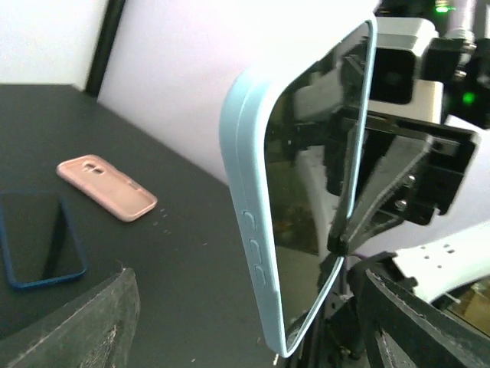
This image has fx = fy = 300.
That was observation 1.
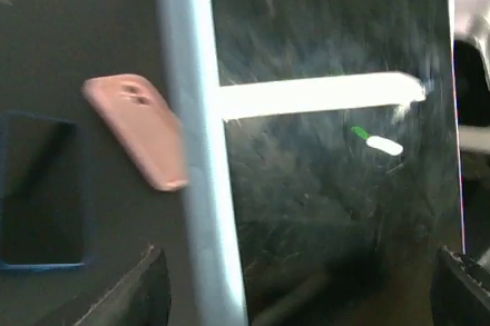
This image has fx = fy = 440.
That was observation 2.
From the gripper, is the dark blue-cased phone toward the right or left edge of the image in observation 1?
left
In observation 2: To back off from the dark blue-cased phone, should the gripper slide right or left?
right
